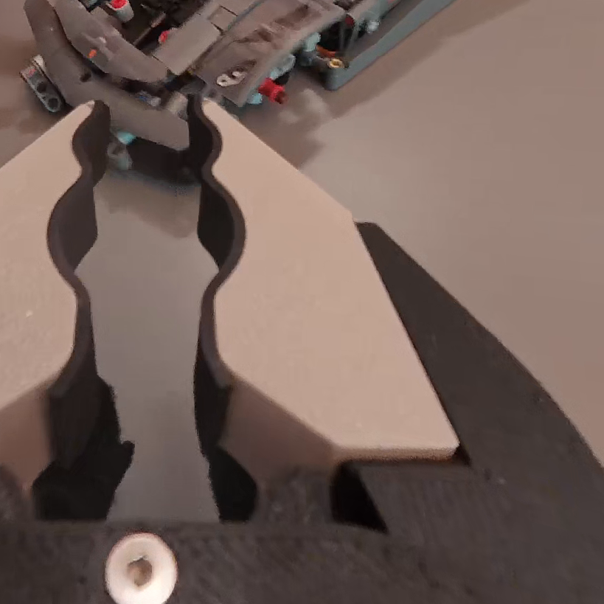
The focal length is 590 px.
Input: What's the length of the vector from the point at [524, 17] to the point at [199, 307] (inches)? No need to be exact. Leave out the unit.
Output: 8
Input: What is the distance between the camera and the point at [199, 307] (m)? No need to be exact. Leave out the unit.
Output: 0.21
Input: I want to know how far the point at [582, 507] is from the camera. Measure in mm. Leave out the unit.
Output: 73
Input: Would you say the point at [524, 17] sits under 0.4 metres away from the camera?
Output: Yep.
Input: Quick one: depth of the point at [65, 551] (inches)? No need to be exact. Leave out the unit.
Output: 2
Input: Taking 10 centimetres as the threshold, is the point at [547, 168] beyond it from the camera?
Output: Yep.
